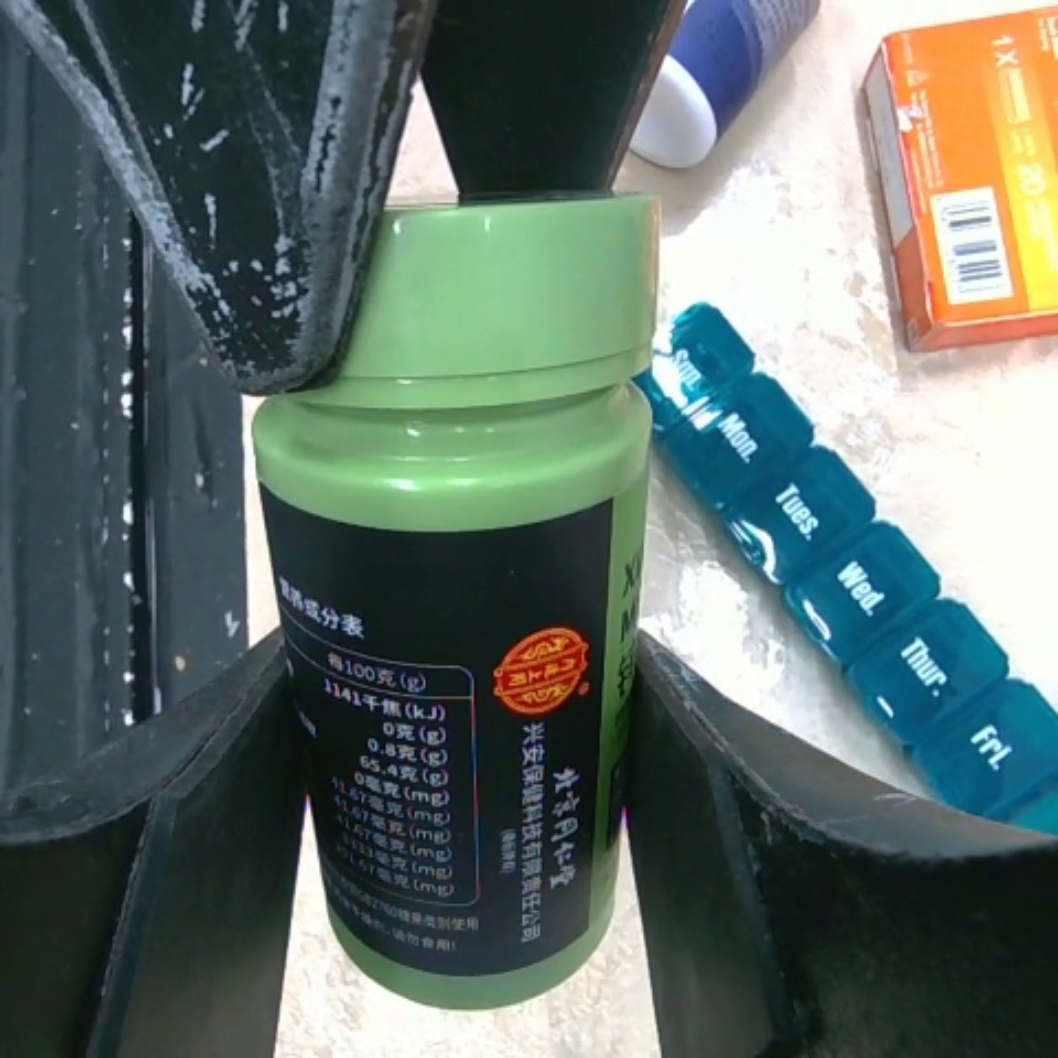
[INFO] the orange box at 1015,122/the green cap at 505,303 farther from lens: The orange box.
